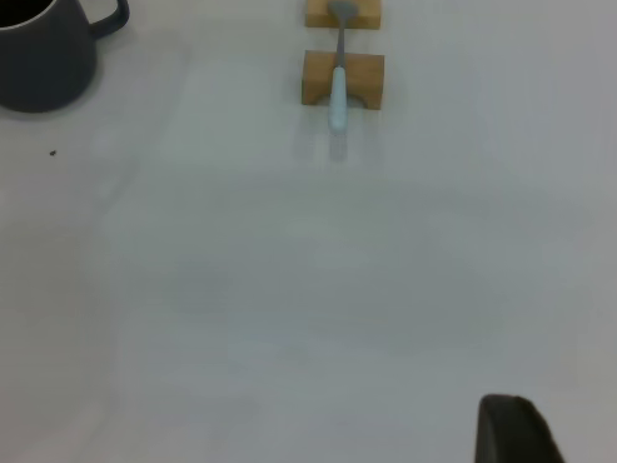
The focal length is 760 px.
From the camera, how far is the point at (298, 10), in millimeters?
636
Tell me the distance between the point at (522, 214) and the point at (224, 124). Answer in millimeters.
227
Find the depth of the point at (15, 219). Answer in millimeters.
528
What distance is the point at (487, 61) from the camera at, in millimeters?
611
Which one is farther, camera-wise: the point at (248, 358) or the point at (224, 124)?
point at (224, 124)
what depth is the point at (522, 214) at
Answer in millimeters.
539
